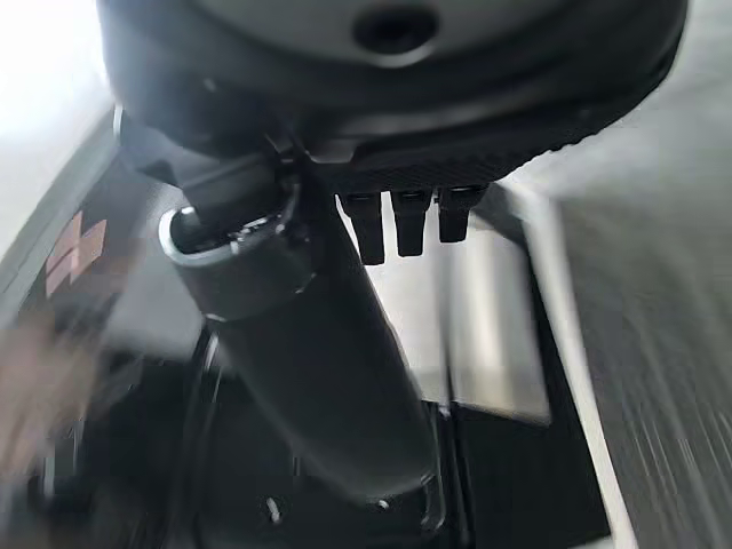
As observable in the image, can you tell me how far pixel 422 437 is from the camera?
10.3 cm

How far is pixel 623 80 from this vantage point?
5.0 cm

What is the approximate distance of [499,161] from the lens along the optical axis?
0.232ft

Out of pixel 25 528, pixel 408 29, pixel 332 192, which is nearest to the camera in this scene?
pixel 408 29

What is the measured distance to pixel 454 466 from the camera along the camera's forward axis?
1.173 feet

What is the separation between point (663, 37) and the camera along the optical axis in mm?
46

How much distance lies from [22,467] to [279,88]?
264mm

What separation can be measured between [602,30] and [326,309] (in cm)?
5.9

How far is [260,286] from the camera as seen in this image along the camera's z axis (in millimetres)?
63

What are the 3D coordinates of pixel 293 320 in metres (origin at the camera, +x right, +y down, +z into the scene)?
(-0.014, 0.007, 0.069)

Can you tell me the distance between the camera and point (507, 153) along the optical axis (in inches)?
2.58

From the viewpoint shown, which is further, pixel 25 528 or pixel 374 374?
pixel 25 528

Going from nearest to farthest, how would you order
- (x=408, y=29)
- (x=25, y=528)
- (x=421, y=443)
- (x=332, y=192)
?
(x=408, y=29) → (x=332, y=192) → (x=421, y=443) → (x=25, y=528)

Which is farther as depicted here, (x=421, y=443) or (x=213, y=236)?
(x=421, y=443)

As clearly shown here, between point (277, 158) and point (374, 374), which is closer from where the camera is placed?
point (277, 158)

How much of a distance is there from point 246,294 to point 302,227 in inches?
0.64

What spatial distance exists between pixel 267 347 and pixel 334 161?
1.52 inches

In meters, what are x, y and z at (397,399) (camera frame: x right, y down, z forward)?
(0.008, 0.030, 0.090)

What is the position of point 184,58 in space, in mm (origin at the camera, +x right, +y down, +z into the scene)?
(-24, -30, 46)

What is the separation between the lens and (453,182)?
0.267 ft

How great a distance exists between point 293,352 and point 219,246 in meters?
0.026

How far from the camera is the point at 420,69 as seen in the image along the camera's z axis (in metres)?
0.047
